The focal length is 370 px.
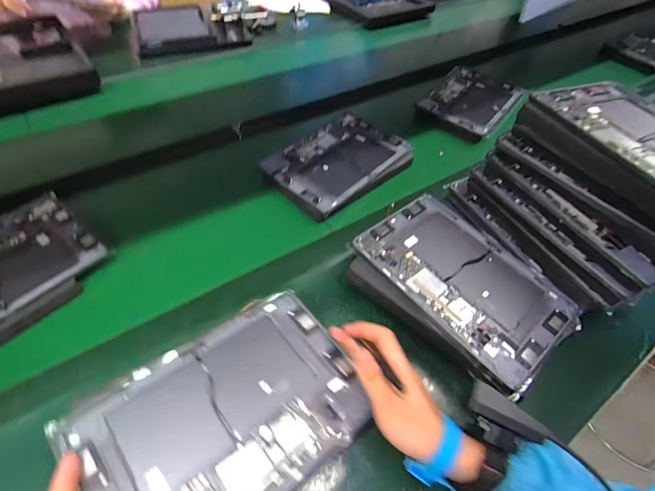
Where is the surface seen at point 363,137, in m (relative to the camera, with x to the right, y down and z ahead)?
(0.070, -0.209, 0.709)

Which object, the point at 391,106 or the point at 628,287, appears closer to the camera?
the point at 628,287

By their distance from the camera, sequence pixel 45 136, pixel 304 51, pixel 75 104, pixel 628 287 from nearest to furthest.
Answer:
pixel 628 287
pixel 75 104
pixel 45 136
pixel 304 51

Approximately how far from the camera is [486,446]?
1.055ft

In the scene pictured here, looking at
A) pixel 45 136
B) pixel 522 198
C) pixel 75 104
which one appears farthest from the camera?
pixel 45 136

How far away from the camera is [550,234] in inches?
19.03

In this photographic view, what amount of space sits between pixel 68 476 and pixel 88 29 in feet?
4.106

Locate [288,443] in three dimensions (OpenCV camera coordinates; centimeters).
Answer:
(-3.7, 18.3, 34.1)

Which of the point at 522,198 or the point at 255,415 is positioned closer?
the point at 255,415

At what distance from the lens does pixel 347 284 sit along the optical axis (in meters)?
0.511

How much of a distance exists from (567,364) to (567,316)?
0.314 feet

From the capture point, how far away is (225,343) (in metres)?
0.392

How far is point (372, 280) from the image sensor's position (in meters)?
0.471

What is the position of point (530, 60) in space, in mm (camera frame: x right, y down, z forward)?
(668, -606, 1206)

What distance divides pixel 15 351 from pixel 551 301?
668mm

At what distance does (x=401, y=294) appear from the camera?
0.457 metres

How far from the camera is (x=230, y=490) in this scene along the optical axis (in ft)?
1.018

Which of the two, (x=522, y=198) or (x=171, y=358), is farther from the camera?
(x=522, y=198)

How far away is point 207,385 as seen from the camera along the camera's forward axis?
36.4cm

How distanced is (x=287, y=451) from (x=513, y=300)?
0.325 m

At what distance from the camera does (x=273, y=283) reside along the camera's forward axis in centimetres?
49.9

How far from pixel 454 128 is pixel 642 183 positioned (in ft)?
1.337

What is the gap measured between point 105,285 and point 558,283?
1.988ft
